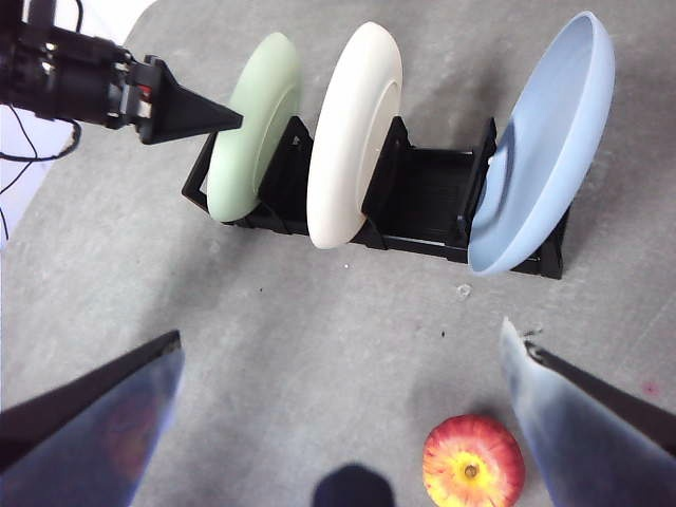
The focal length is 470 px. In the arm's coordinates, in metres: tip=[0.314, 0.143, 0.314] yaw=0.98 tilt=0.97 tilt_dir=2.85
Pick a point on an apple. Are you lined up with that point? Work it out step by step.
Apple: pixel (474, 463)
Where the gripper would land, going straight down: (481, 459)
Offset right in the image: about -0.005 m
Offset up in the image: about -0.001 m
Image right, in the arm's axes = (cos(yaw), sin(yaw)) = (cos(0.98), sin(0.98)) = (0.557, 0.830)
Image up, in the arm's axes = (-sin(yaw), cos(yaw)) = (-0.830, 0.557)
Move = offset right * image right + offset up * image up = -0.005 * (0.557, 0.830) + (-0.001) * (-0.830, 0.557) = (-0.002, -0.005) m
Target = tip + move = (0.314, 0.143) + (-0.002, -0.005) = (0.312, 0.138) m
Distance to move = sqrt((-0.002)^2 + (-0.005)^2) = 0.005 m
Lined up (within 0.02 m)? 0.005 < 0.02, so yes
